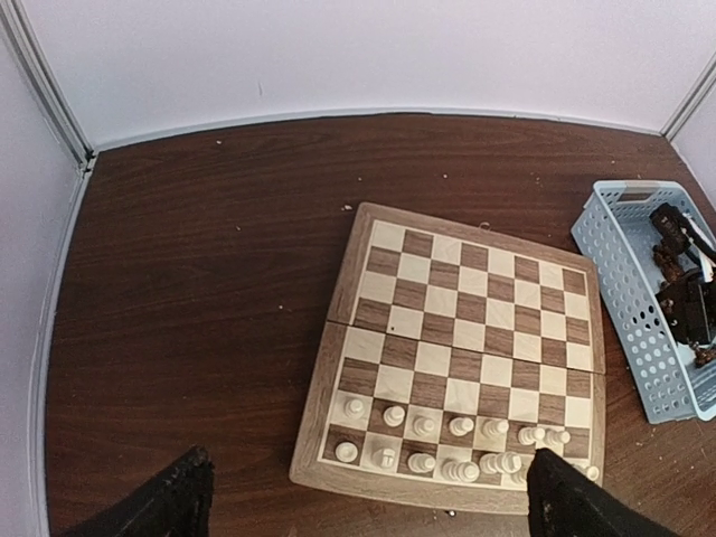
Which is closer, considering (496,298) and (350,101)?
(496,298)

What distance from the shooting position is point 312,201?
16.93 inches

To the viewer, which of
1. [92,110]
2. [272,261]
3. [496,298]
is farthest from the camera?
[92,110]

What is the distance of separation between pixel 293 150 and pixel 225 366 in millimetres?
289

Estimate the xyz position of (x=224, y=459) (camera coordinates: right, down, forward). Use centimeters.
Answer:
(-12.7, 15.8, 29.0)

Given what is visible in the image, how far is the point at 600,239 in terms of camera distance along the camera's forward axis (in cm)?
38.5

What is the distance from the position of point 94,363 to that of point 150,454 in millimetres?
117

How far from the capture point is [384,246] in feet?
1.24

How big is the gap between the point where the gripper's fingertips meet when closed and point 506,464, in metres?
0.22

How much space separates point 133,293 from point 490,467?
1.273 feet

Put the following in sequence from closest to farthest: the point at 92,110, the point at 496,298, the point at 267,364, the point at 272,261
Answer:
the point at 267,364
the point at 496,298
the point at 272,261
the point at 92,110

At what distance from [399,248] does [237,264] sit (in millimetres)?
171

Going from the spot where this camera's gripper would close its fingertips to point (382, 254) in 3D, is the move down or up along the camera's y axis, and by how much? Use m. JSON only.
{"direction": "up", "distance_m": 0.078}

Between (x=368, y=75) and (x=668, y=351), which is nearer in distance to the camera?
(x=668, y=351)

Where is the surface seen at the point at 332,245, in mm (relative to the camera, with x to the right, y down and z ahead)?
(-38, -36, 403)

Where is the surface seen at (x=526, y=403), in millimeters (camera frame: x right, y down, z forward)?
(145, 113, 311)

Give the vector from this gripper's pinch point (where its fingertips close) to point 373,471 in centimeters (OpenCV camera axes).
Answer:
(0.3, 10.1, 18.3)

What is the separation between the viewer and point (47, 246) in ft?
1.20

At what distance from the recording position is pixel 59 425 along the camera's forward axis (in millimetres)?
276

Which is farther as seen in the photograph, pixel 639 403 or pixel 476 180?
pixel 476 180

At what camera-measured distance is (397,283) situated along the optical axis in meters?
0.36

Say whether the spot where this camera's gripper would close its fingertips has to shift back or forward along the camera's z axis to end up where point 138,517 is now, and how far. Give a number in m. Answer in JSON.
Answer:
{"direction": "back", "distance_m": 0.037}

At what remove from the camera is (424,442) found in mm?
291

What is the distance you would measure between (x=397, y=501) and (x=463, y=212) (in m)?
0.33

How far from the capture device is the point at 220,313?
1.164 feet

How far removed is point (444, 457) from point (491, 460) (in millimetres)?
40

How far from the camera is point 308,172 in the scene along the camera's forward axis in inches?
17.78
